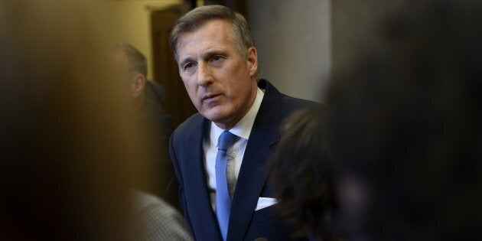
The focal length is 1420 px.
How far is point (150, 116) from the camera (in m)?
3.21
